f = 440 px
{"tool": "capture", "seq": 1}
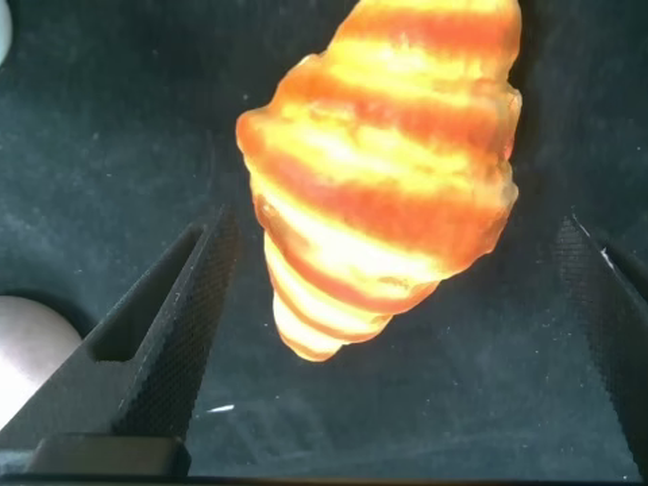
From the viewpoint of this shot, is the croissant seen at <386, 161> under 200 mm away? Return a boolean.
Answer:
True
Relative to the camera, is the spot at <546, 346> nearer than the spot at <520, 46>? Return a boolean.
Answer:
False
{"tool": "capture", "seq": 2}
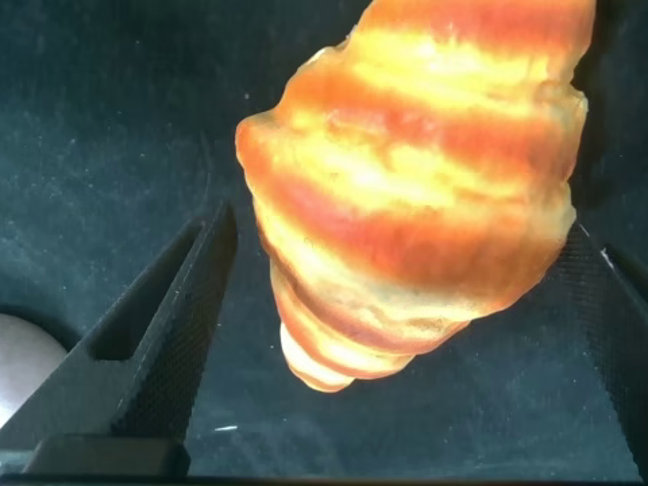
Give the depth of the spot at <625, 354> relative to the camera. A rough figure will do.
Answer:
~87 mm
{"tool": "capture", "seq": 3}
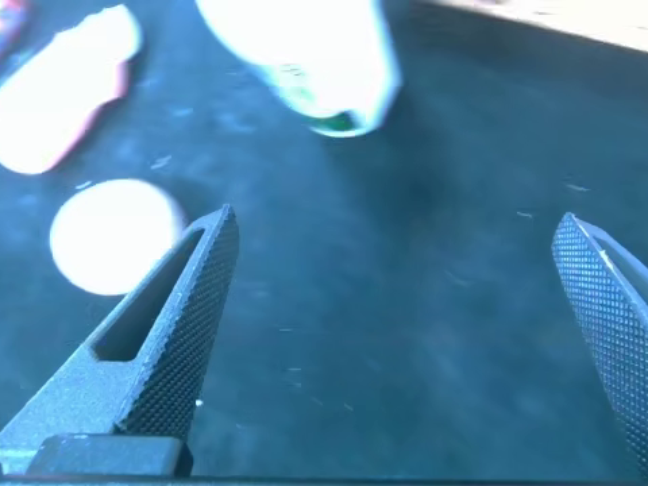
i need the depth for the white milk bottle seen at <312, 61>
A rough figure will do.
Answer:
~172 mm
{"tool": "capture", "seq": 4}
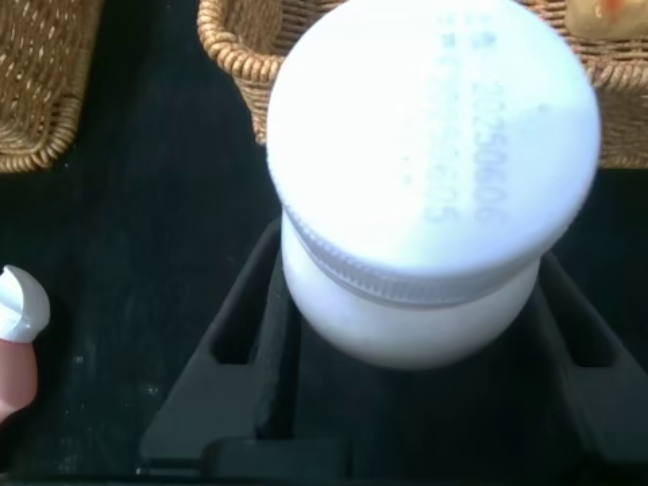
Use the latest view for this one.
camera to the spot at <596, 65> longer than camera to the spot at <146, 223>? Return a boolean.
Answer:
False
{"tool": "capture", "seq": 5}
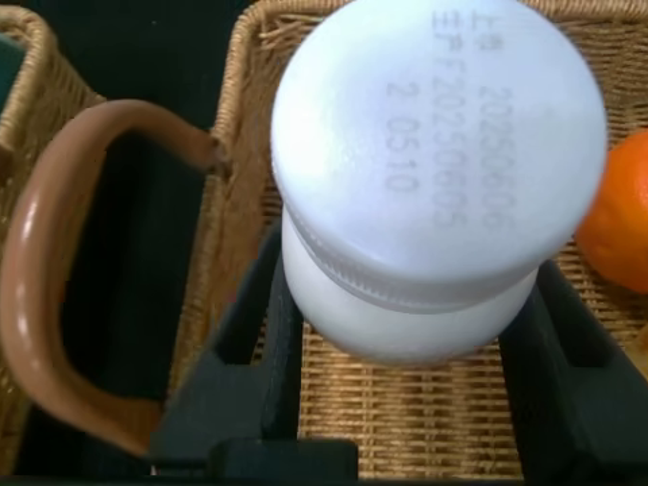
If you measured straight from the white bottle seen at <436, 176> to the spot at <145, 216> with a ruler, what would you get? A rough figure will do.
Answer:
~237 mm
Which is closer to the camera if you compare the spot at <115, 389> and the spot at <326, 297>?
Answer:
The spot at <326, 297>
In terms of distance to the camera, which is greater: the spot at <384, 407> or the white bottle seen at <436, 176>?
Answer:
The spot at <384, 407>
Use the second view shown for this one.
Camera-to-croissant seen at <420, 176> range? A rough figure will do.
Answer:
~82 mm
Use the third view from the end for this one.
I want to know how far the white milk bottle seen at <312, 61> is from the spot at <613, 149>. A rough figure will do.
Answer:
~156 mm
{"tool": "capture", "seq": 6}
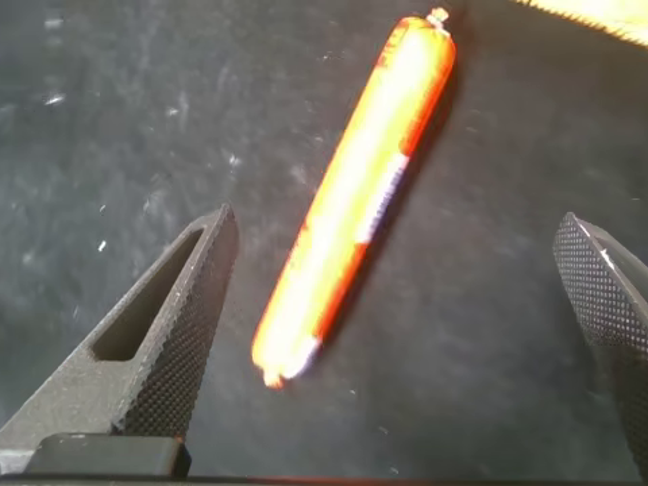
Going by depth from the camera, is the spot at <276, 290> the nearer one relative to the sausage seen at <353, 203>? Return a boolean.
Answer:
False
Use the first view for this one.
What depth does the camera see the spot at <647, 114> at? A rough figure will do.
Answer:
~123 mm
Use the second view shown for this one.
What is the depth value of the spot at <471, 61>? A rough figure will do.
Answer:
~77 mm
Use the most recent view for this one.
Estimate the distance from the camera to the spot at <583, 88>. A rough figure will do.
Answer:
~171 mm
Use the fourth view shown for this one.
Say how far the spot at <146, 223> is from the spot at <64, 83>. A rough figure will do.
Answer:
~83 mm
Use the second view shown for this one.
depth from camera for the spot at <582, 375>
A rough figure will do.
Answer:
~157 mm
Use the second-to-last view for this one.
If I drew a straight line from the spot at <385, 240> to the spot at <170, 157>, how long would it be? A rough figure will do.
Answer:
~248 mm
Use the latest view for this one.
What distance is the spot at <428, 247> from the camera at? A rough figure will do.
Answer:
~198 mm
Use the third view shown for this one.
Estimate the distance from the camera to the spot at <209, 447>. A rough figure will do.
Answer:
~264 mm
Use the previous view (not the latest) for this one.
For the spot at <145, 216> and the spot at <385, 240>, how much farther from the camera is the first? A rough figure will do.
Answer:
~205 mm
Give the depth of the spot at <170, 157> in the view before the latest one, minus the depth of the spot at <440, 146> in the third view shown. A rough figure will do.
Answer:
43 mm
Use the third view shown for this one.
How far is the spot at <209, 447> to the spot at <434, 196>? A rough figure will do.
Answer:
~196 mm
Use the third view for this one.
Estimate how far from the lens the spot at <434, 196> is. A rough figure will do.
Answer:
~236 mm
